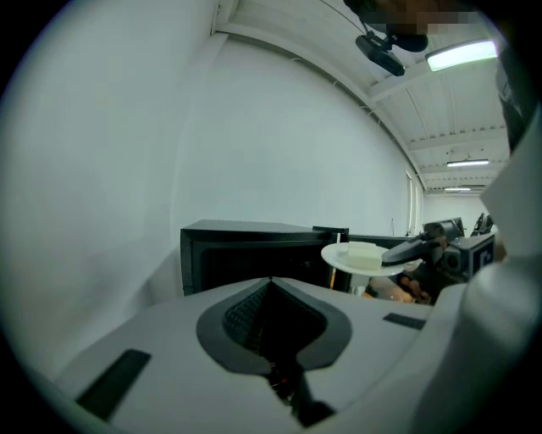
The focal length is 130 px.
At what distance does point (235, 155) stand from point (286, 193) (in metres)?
0.39

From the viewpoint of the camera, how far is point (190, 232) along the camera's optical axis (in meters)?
0.20

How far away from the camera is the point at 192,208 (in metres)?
0.60

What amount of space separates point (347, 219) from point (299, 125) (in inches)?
36.12

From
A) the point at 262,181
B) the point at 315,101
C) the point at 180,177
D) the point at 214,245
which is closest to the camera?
the point at 214,245

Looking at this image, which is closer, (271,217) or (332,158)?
(271,217)

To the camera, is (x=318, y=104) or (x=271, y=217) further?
(x=318, y=104)

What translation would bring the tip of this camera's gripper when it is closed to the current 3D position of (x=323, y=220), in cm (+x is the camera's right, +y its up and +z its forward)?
(39.0, 2.3, 83.7)

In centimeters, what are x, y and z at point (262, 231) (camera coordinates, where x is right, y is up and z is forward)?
(-1.7, -3.0, 25.4)

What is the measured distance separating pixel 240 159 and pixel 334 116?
1149 mm

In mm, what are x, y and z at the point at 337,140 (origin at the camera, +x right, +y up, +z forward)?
(629, 732, 1034)

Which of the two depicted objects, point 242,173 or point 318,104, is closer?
point 242,173

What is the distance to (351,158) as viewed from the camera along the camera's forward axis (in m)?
1.11

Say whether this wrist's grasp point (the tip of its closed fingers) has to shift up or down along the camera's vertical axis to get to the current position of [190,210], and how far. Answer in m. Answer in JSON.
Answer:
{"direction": "up", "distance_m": 0.086}

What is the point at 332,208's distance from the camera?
990 millimetres

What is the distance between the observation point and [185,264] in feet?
0.64

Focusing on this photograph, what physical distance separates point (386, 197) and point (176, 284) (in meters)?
2.49

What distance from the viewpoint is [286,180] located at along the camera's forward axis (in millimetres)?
816

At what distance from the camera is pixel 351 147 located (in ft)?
3.68

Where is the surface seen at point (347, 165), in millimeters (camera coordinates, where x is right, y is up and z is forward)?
(737, 497, 1084)

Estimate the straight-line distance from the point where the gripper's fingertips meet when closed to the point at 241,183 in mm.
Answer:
665

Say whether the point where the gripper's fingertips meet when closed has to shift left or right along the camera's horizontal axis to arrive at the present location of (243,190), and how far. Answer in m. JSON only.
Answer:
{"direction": "left", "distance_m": 0.167}

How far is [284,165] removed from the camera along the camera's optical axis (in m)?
0.81

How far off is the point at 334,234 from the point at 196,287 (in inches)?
14.03

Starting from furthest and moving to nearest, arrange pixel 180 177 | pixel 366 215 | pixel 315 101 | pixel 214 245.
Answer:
1. pixel 366 215
2. pixel 315 101
3. pixel 180 177
4. pixel 214 245

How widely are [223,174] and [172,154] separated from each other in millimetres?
304

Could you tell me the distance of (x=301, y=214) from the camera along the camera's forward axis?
0.86 m
